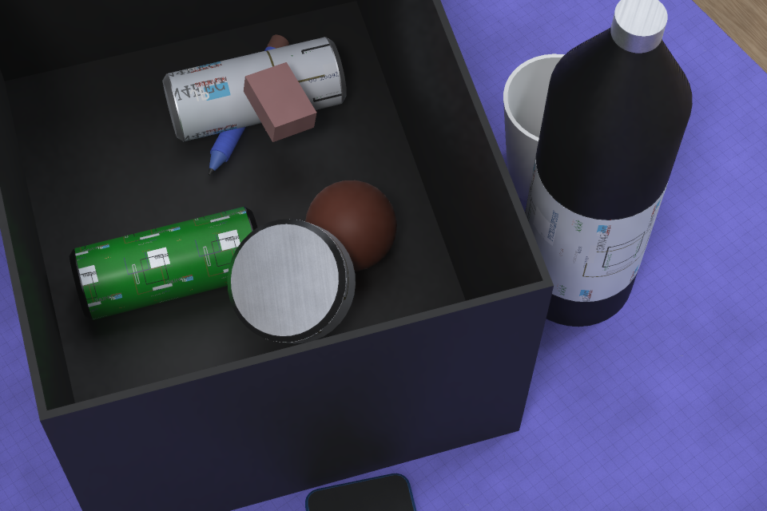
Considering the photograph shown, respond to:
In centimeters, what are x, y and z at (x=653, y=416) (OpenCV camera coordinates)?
(19.2, 11.4, 108.6)

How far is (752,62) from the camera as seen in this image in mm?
1236

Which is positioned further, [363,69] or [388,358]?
[363,69]

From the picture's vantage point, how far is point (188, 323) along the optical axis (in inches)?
43.82

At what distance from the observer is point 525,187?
1149 mm

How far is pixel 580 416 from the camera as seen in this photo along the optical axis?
108.5cm

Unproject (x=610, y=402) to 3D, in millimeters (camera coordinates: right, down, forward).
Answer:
(161, 105, 1091)

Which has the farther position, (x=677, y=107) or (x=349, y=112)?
(x=349, y=112)

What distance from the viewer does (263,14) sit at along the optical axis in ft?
4.06

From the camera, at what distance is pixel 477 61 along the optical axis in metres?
1.23

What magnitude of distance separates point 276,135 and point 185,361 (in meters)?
0.18

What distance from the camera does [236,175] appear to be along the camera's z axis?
117.5 centimetres

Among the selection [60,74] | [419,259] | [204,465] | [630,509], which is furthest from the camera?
[60,74]

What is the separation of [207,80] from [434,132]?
0.19 meters

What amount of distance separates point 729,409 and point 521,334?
0.23 m

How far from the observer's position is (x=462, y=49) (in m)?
1.24

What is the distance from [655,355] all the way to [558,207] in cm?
17.6
